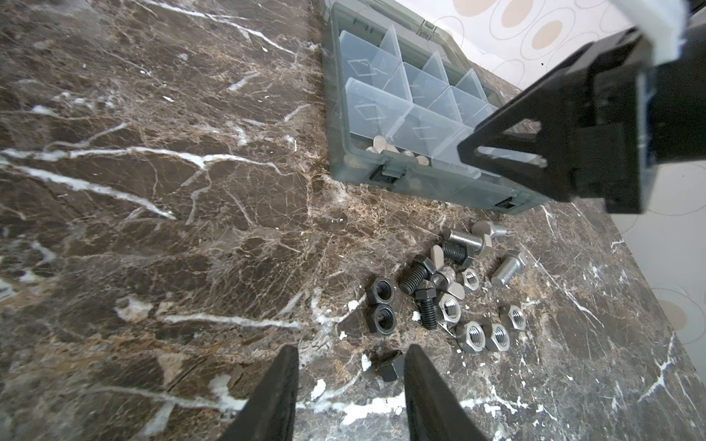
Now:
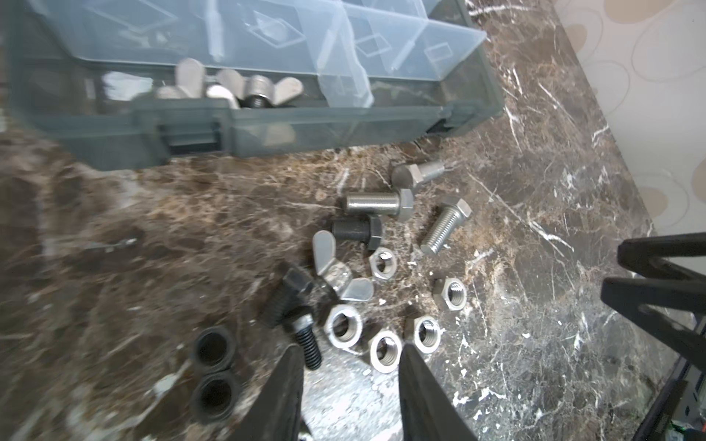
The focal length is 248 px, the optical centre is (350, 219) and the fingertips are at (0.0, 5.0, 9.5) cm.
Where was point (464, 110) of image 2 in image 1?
[524, 195]
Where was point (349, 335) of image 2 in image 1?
[453, 315]
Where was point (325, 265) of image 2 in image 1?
[440, 266]
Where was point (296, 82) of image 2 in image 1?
[425, 159]
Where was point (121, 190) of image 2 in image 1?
[338, 192]
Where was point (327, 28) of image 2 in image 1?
[448, 135]
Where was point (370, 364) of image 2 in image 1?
[464, 342]
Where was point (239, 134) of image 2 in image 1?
[405, 178]
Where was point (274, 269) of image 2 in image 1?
[406, 261]
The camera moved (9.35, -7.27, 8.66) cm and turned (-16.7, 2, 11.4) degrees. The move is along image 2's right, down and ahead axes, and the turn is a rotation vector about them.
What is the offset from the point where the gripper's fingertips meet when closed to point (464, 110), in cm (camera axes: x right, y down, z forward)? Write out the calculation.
Same point in image 1: (524, 195)
Lens distortion: small
With the camera's turn undone = (524, 195) rotated by (16.7, -2, -11.4) degrees = (511, 83)
Disparity in x = 511 - 464 = 47 px
Pixels from centre = 511 - 350 = 161 px
Depth = (focal length * move right - pixels from centre * move ahead) / disparity = (248 * 9.35 - 161 * 8.66) / 47 = (2318.8 - 1394.26) / 47 = 924.54 / 47 = 19.7 cm
Right of the camera: about 9.1 cm
Down from the camera: about -8.1 cm
From the fingertips = (right, down, depth) - fingertips = (9.1, -8.1, 19.7) - (0.0, 5.0, 9.5) = (9.1, -13.1, 10.2) cm
Is that point where the fingertips would close? no
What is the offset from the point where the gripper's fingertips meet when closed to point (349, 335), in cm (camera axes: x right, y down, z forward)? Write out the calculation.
Same point in image 1: (453, 315)
Lens distortion: small
With the camera's turn undone = (453, 315) rotated by (16.7, -2, -11.4) degrees = (447, 219)
Disparity in y = 219 - 335 = -116 px
Pixels from centre = 219 - 219 = 0 px
Depth = (focal length * move down - pixels from centre * move ahead) / disparity = (248 * (-7.27) - 0 * 8.66) / (-116) = (-1802.96 - 0) / (-116) = -1802.96 / (-116) = 15.5 cm
Right of the camera: about -0.1 cm
Down from the camera: about 6.8 cm
From the fingertips = (right, down, depth) - fingertips = (-0.1, 6.8, 15.5) - (0.0, 5.0, 9.5) = (-0.1, 1.8, 6.0) cm
Is that point where the fingertips would close? no
